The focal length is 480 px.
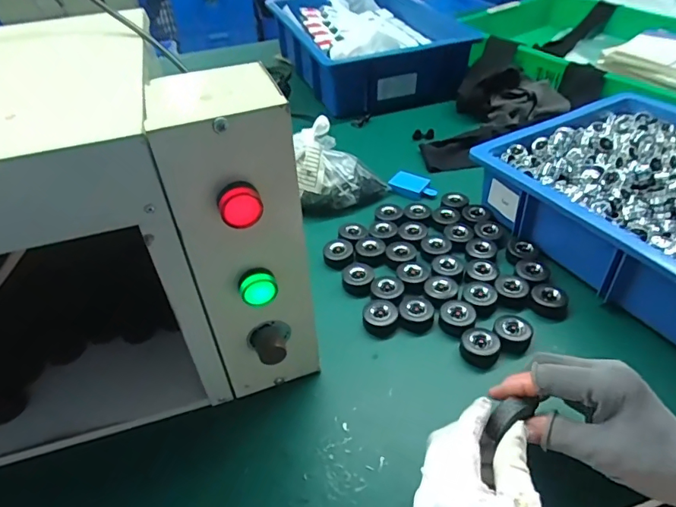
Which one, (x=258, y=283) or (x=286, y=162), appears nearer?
(x=286, y=162)

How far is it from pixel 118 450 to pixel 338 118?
2.219 ft

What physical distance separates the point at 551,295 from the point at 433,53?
477mm

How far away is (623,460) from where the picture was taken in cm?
32.4

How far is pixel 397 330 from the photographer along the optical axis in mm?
500

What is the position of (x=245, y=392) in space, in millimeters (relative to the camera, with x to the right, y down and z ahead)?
(-87, 132, 449)

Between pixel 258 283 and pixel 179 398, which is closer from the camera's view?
pixel 258 283

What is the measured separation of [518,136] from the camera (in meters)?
0.62

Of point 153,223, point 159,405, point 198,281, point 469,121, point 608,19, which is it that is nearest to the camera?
point 153,223

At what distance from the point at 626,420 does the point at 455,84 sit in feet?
2.20

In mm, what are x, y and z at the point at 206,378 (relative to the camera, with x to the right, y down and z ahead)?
(-117, 111, 424)

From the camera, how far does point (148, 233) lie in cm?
31.5

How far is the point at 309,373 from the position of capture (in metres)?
0.47

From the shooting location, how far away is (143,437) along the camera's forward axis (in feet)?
1.40

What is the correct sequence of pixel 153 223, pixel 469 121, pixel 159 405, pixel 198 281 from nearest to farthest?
pixel 153 223 → pixel 198 281 → pixel 159 405 → pixel 469 121

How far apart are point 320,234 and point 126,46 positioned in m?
0.30

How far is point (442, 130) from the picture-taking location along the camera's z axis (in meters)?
0.80

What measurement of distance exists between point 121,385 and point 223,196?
0.26 metres

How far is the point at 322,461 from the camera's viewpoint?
16.08 inches

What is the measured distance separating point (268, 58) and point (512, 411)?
0.87m

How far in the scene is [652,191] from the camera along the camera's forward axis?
1.809 feet

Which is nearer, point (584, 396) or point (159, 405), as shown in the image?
point (584, 396)

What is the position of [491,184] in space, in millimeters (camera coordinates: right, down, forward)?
(195, -87, 604)
